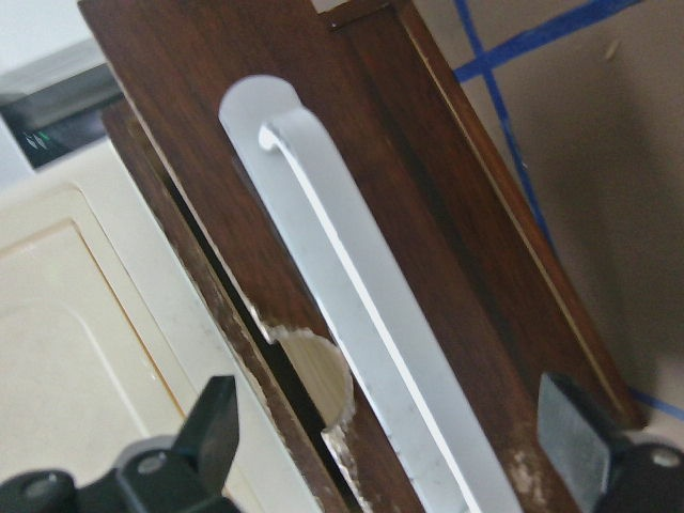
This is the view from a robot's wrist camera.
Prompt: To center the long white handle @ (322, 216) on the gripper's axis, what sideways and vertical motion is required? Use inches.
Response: The move is 1 inch to the left and 2 inches up.

